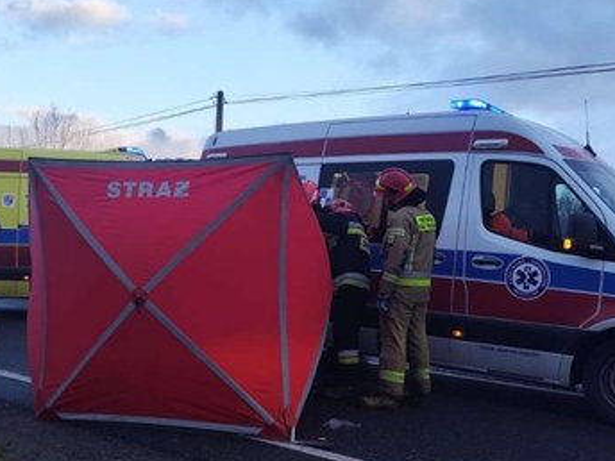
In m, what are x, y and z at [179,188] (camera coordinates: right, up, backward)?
(-0.89, 0.29, -5.89)

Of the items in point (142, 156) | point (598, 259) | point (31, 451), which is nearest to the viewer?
point (31, 451)

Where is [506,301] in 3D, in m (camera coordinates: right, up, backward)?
(1.60, -0.57, -7.18)

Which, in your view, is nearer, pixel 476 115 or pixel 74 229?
pixel 74 229

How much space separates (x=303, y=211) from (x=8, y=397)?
2.92 metres

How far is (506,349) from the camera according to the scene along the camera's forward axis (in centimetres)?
719

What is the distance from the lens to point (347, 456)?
223 inches

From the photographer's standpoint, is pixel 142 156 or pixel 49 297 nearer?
pixel 49 297

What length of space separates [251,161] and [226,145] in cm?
353

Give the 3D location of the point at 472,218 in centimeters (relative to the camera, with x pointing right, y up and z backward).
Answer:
(139, 10, -742)

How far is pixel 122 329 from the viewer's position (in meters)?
5.86

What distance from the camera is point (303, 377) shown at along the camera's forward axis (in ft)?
19.8

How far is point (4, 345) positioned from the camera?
9.38m

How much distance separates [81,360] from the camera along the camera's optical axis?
19.7 ft

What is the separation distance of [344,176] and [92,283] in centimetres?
313

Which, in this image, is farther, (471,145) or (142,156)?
(142,156)

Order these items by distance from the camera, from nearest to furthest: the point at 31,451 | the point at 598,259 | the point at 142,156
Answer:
1. the point at 31,451
2. the point at 598,259
3. the point at 142,156

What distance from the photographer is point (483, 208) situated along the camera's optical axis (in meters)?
7.40

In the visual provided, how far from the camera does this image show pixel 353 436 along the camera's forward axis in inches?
242

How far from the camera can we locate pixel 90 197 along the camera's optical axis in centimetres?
600

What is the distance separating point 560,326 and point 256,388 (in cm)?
255

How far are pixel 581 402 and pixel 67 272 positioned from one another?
4.61m

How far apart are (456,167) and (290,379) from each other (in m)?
2.69
